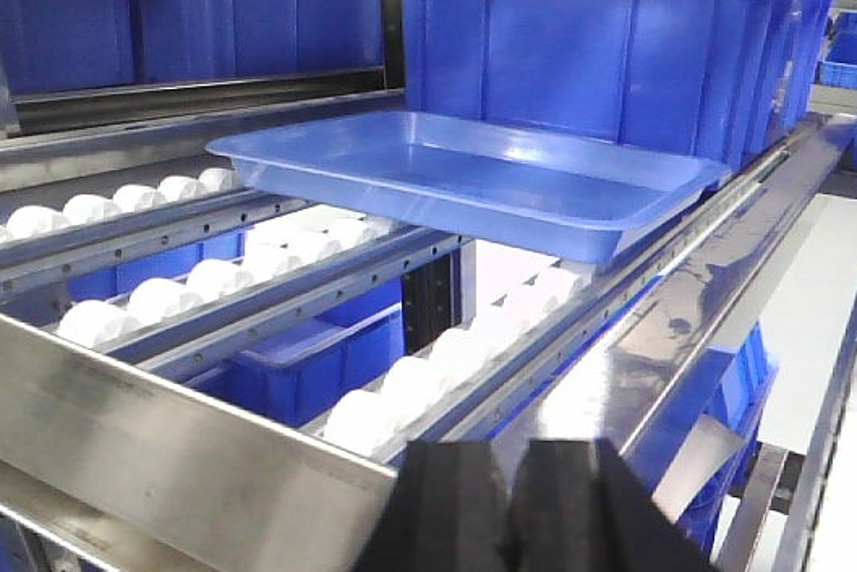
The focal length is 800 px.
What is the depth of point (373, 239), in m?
0.504
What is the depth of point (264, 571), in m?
0.258
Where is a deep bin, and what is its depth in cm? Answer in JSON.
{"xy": [592, 44], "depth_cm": 68.2}
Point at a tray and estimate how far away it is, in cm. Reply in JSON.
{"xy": [456, 174], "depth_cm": 68.4}
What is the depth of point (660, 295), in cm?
38.5
